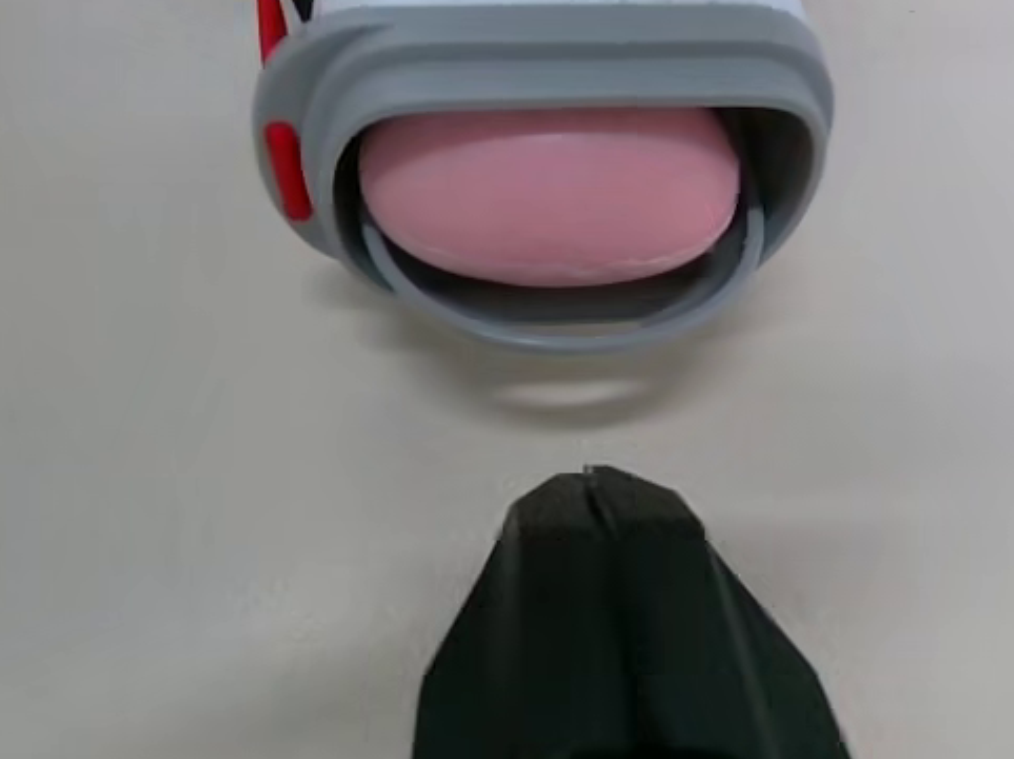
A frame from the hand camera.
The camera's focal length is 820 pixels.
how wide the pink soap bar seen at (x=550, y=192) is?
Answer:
Approx. 1.9 centimetres.
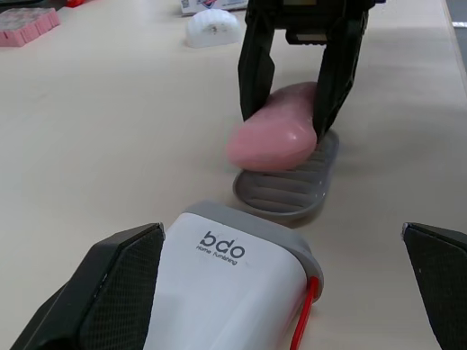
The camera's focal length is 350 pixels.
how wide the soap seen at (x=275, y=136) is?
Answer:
Approx. 3.6 centimetres.
